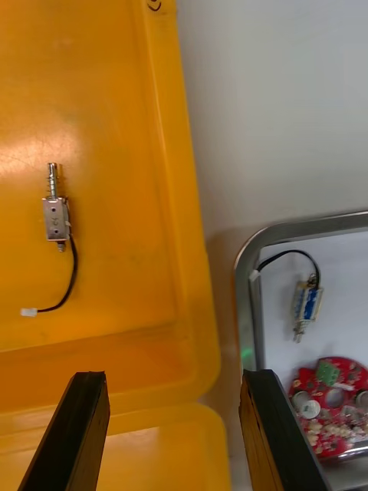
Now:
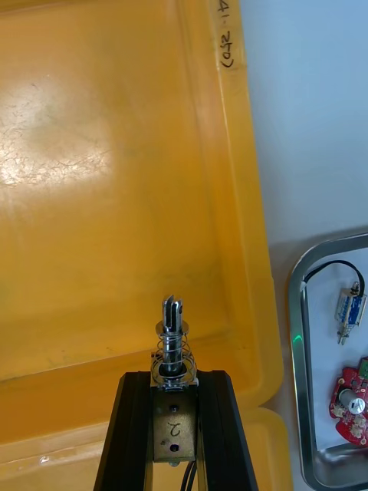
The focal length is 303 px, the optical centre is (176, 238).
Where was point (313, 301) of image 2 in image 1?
[267, 293]
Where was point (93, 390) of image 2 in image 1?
[16, 378]
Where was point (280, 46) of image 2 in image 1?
[234, 16]
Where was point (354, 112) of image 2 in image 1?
[312, 91]
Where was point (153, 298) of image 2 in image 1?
[93, 280]
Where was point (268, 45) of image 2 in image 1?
[221, 14]
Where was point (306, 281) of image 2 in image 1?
[259, 270]
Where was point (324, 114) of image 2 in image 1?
[280, 92]
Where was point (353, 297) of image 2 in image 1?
[308, 289]
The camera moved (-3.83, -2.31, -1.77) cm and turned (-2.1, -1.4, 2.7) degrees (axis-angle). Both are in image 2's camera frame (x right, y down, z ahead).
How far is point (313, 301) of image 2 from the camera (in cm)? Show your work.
Match in image 1: (267, 293)
Lens distortion: small
Corrected for the turn = (267, 293) rotated by (2.1, 1.4, -2.7) degrees = (277, 277)
Disparity in x = 277 - 313 = -36 px
Pixels from centre = 277 - 176 = 101 px
Depth = (focal length · move right - pixels from centre · move ahead) / disparity = (303 · (-3.83) - 101 · (-1.77)) / (-36) = (-1160.49 - (-178.77)) / (-36) = -981.72 / (-36) = 27.3 cm
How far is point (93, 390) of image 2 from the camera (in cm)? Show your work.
Match in image 1: (16, 378)
Lens distortion: small
Corrected for the turn = (16, 378) rotated by (2.1, 1.4, -2.7) degrees = (34, 370)
Disparity in x = 34 - 93 = -59 px
Pixels from centre = 34 - 176 = -142 px
Depth = (focal length · move right - pixels from centre · move ahead) / disparity = (303 · (-3.83) - (-142) · (-1.77)) / (-59) = (-1160.49 - 251.34) / (-59) = -1411.83 / (-59) = 23.9 cm
